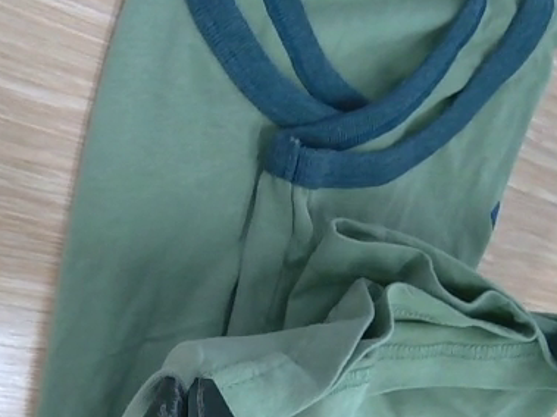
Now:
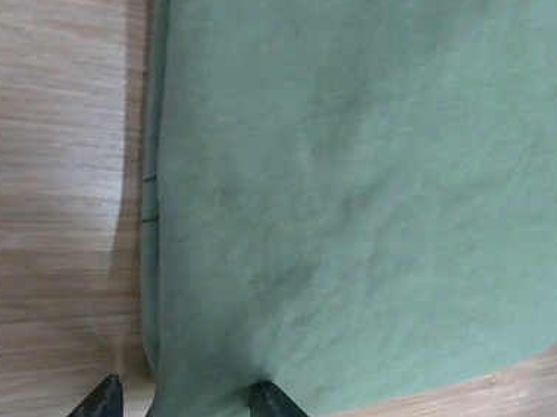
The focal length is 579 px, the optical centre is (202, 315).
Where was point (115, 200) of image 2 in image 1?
out of view
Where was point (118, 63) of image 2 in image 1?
[24, 387]
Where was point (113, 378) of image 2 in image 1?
on the gripper
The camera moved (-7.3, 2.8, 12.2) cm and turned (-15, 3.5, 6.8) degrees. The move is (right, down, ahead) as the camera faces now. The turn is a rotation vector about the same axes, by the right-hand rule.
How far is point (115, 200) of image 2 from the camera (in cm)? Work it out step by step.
Same point in image 1: out of view, so can't triangulate
Depth ≈ 13.0 cm
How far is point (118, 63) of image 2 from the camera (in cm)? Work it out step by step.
Same point in image 1: (24, 387)
Lens distortion: small
Without the rotation = (24, 387) rotated by (15, -3.5, -6.8) degrees = (-14, 258)
Shift in y = 258 − 63 = 195 px
Pixels from centre = 258 − 315 = -57 px
Depth = (focal length × move down − pixels from centre × move ahead) ÷ shift = (579 × 2.8 − (-57) × 12.2) ÷ 195 = (1621.2 − (-695.4)) ÷ 195 = 2316.6 ÷ 195 = 11.9 cm
